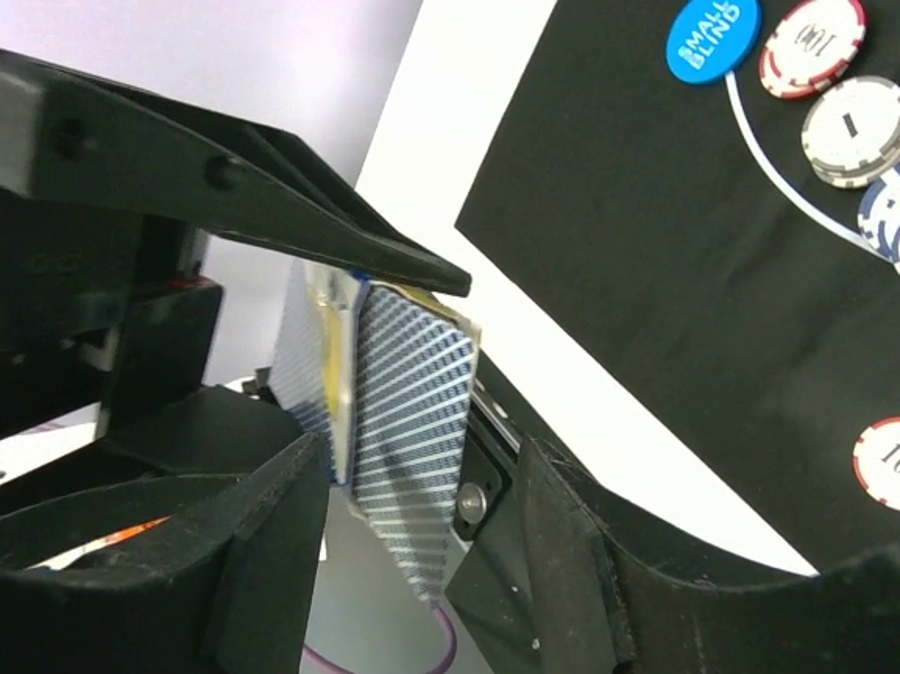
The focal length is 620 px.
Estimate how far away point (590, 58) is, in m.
0.394
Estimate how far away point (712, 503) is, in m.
0.323
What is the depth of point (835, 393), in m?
0.279
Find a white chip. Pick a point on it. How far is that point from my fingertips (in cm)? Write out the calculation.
Where the fingertips would meet: at (422, 449), depth ~ 14.9 cm
White chip: at (897, 448), depth ~ 25.7 cm
Ahead = object depth - fingertip depth = 25.7 - 14.9 = 10.8 cm
Right of the fingertips ~ 19.8 cm
Down from the fingertips ~ 1.3 cm
Straight-line distance = sqrt(ahead**2 + right**2 + down**2) = sqrt(10.8**2 + 19.8**2 + 1.3**2) = 22.6 cm
